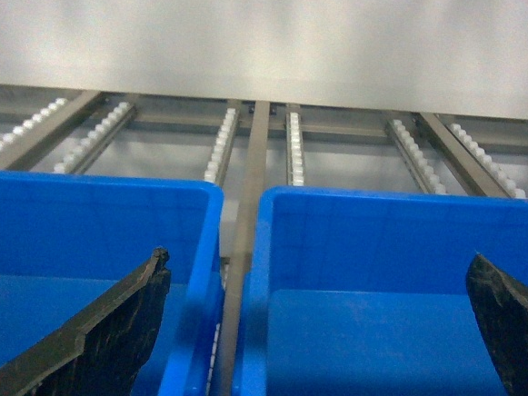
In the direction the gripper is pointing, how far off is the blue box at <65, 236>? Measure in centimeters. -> 26.0 centimeters.
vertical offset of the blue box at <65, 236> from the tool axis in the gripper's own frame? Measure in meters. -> Down 0.191 meters.
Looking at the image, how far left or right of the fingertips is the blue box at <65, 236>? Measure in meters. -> Left 0.265 meters.
